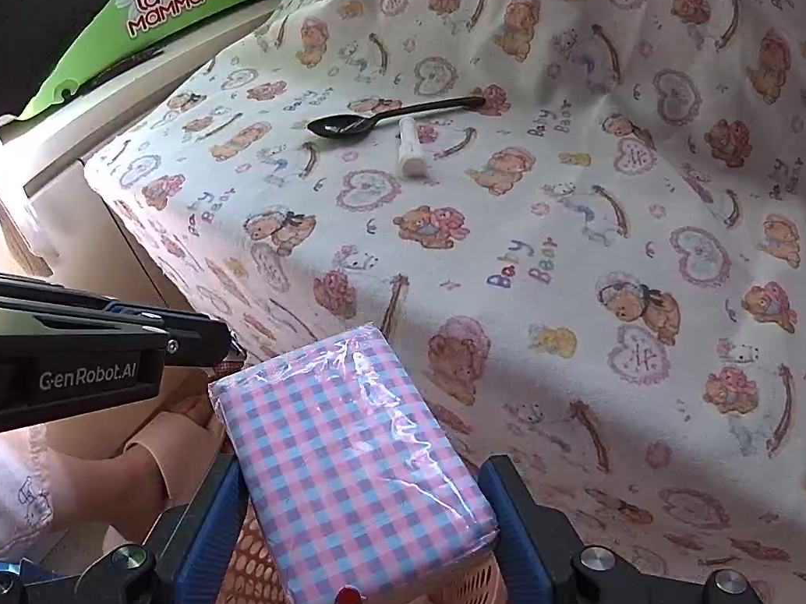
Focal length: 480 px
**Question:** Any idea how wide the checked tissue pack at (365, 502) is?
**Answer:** 48 mm

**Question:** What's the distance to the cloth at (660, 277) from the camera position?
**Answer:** The cloth at (660, 277) sits about 179 mm away.

